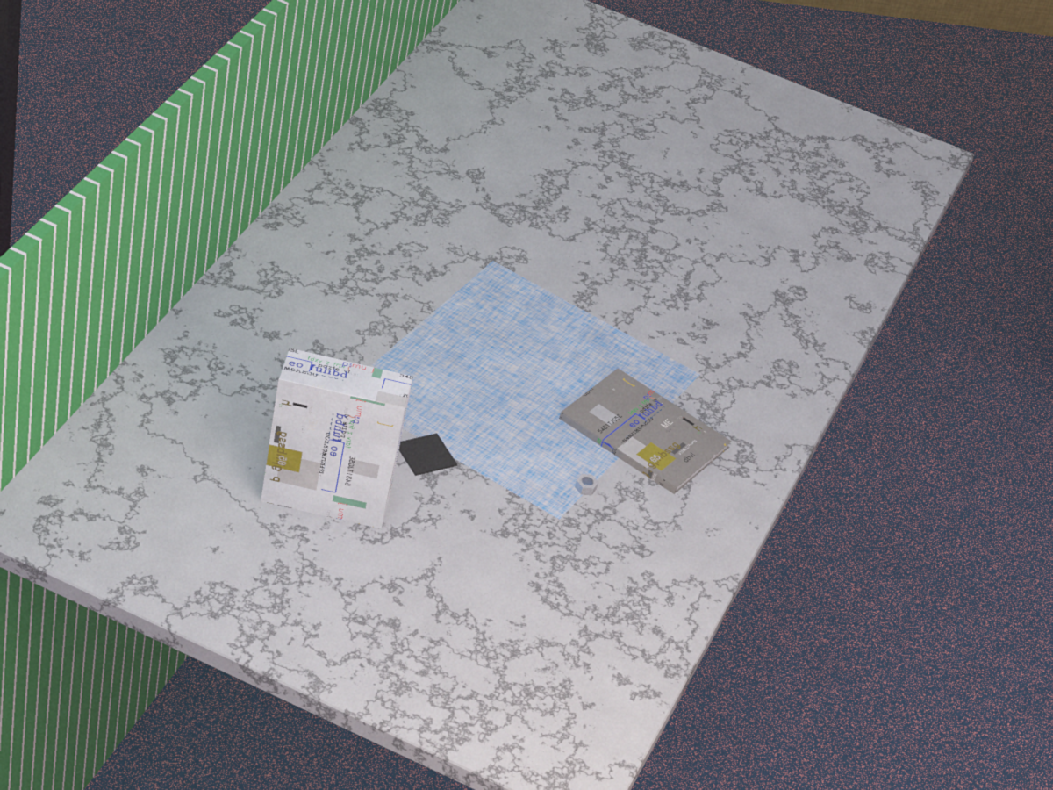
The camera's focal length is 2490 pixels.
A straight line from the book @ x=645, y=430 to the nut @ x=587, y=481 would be 0.13 m long.
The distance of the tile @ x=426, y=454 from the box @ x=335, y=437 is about 0.23 m.
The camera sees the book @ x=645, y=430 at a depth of 3.39 m.
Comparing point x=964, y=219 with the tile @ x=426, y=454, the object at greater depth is point x=964, y=219.
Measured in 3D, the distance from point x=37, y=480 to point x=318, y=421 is 0.37 m.
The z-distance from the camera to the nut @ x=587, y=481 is 3.30 m.
